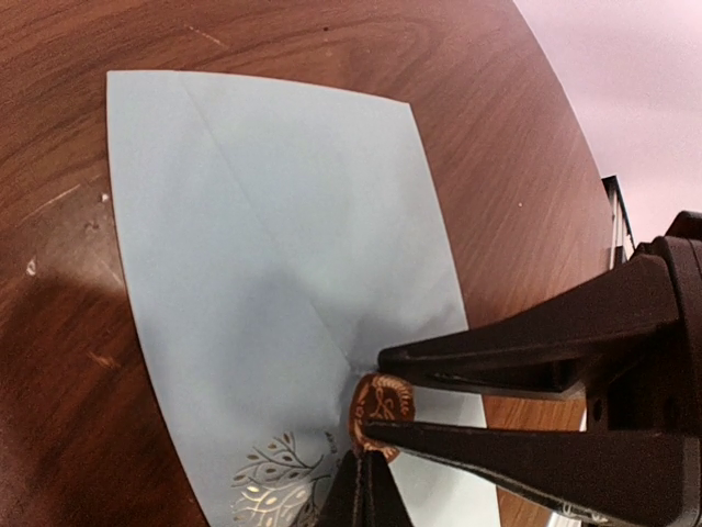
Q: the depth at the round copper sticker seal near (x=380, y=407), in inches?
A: Roughly 4 in.
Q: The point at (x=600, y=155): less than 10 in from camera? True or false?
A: false
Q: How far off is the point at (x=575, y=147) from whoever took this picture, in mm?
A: About 312 mm from the camera.
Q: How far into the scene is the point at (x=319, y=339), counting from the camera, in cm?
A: Somewhere near 10 cm.
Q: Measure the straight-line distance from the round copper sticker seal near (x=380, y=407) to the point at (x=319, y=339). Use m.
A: Straight line: 0.03 m.
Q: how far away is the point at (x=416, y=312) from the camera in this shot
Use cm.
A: Maybe 12 cm.
